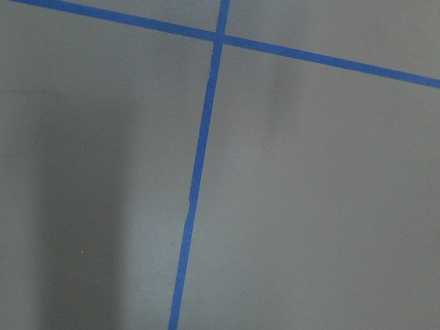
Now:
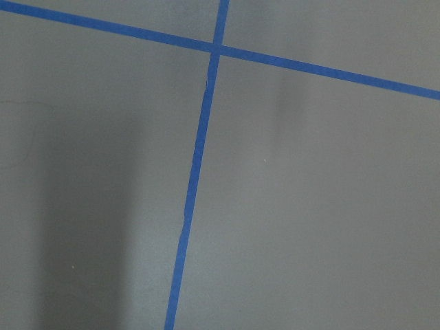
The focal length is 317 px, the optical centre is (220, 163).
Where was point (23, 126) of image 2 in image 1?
[31, 114]
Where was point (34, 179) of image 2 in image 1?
[42, 167]
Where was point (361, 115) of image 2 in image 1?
[360, 103]
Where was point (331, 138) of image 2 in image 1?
[330, 125]
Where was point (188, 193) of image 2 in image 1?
[193, 179]
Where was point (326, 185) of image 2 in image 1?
[326, 170]
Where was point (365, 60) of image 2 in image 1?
[364, 49]
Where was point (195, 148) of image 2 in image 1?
[199, 136]
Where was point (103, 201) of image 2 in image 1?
[110, 188]
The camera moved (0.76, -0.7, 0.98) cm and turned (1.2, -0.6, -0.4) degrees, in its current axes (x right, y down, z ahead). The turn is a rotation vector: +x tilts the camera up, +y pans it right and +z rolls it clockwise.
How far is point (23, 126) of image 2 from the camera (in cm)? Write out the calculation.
Match in image 1: (31, 114)
Lens distortion: small
Corrected for the turn = (31, 114) rotated by (-1.2, 0.6, 0.4) degrees = (36, 120)
Shift in x = 36 - 23 = 13 px
Pixels from centre = 36 - 220 = -184 px
Depth = (focal length * move right - pixels from centre * move ahead) / shift = (317 * 0.76 - (-184) * 0.98) / 13 = (240.92 - (-180.32)) / 13 = 421.24 / 13 = 32.4 cm
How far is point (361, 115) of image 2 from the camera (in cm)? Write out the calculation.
Match in image 1: (360, 103)
Lens distortion: small
Corrected for the turn = (360, 103) rotated by (-1.2, 0.6, 0.4) degrees = (364, 111)
Shift in y = 111 - 115 = -4 px, too small to triangulate
Depth by eye ~ 35.5 cm
